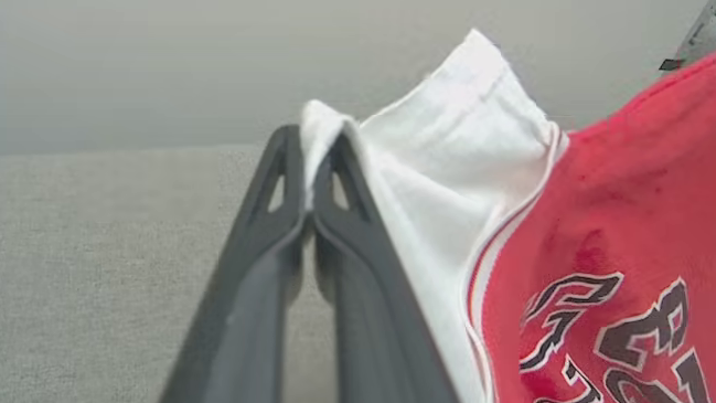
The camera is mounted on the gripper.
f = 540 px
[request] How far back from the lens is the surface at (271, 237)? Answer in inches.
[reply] 3 inches
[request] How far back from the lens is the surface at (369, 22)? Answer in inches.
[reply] 27 inches
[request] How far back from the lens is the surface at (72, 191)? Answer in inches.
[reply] 17 inches
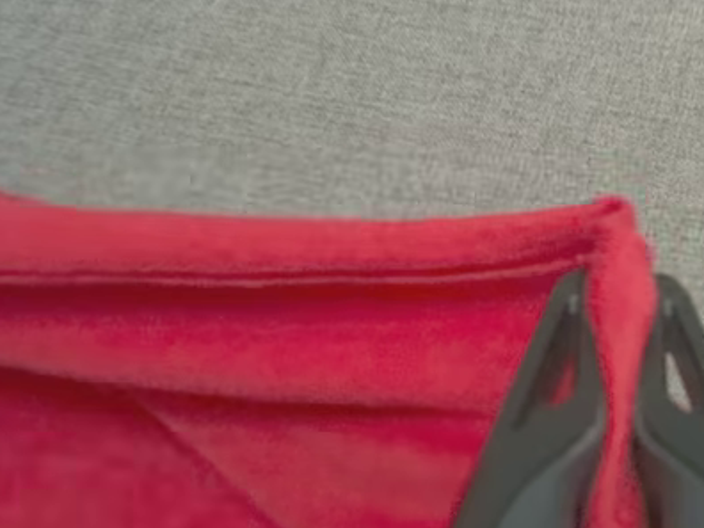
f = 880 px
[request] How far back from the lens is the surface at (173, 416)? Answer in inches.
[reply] 7 inches
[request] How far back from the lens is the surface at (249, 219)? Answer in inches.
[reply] 7 inches
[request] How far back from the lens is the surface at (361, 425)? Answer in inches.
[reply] 7 inches
